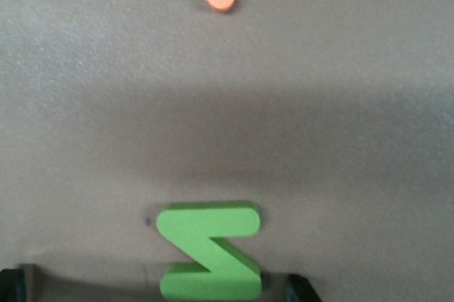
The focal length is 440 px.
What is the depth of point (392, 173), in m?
0.138
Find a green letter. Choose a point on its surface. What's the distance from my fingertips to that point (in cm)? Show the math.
Where the fingertips would meet: at (154, 293), depth ≈ 16.4 cm
Green letter: at (222, 275), depth ≈ 13.7 cm
Forward = object depth − fingertip depth = 13.7 − 16.4 = -2.7 cm
Right of the fingertips ≈ 2.3 cm
Down from the fingertips ≈ -1.6 cm
Straight-line distance = √(forward² + right² + down²) = √((-2.7)² + 2.3² + (-1.6)²) = 3.9 cm
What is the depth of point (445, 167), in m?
0.136
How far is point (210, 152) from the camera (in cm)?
14.1
